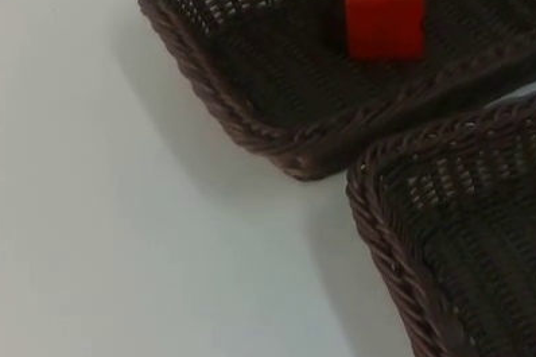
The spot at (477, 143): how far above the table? Around 0.052 m.
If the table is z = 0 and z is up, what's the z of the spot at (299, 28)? Around 0.018 m.
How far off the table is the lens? Around 0.408 m.
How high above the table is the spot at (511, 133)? Around 0.053 m.
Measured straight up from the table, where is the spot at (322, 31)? Around 0.018 m.
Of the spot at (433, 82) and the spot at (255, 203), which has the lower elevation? The spot at (255, 203).
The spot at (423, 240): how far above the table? Around 0.017 m.
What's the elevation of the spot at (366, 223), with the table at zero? Around 0.063 m.
